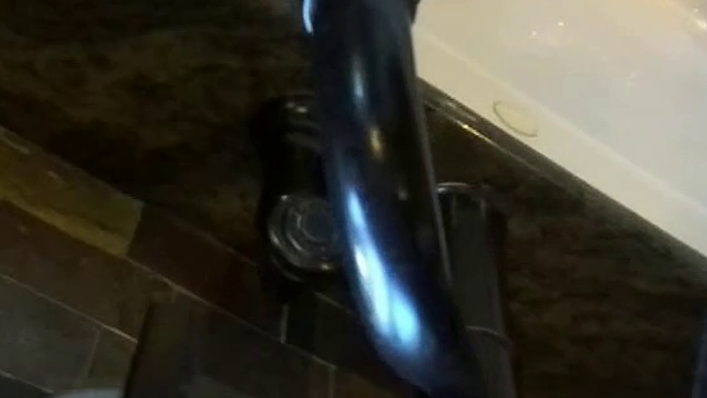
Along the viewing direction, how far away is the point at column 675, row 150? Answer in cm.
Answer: 62.4 centimeters
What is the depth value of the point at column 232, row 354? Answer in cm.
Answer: 47.6 centimeters
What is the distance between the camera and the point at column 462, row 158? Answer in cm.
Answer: 49.0 centimeters
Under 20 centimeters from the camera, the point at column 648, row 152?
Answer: No
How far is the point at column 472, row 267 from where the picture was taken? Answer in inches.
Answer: 18.1 inches
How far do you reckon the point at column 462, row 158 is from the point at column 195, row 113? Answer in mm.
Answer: 138 millimeters
